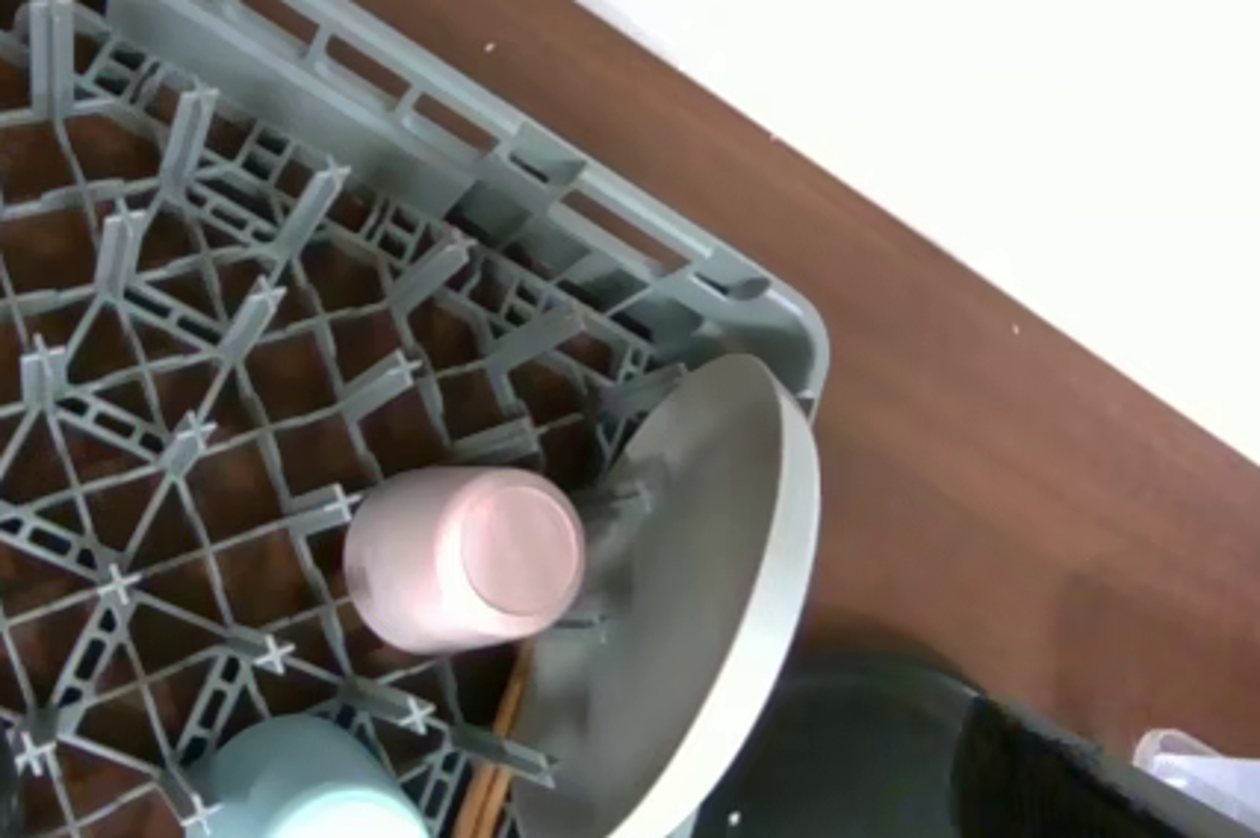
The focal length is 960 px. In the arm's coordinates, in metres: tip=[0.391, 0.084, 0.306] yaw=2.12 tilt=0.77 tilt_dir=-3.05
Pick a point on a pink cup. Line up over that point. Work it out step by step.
Pink cup: pixel (467, 532)
Going straight down, the gripper lands at: (181, 656)
Gap right in the image ≈ 0.080 m
Gap up in the image ≈ 0.043 m
Image right, in the arm's axes = (cos(yaw), sin(yaw)) = (cos(2.12), sin(2.12)) = (-0.522, 0.853)
Image up, in the arm's axes = (-sin(yaw), cos(yaw)) = (-0.853, -0.522)
Move = gap right · image right + gap up · image up = 0.080 · (-0.522, 0.853) + 0.043 · (-0.853, -0.522) = (-0.078, 0.046) m
Target = tip + move = (0.391, 0.084) + (-0.078, 0.046) = (0.313, 0.130) m
Distance to move = √((-0.078)² + 0.046²) = 0.091 m
Lined up before the move (within 0.02 m)? 0.091 ≥ 0.02, so no
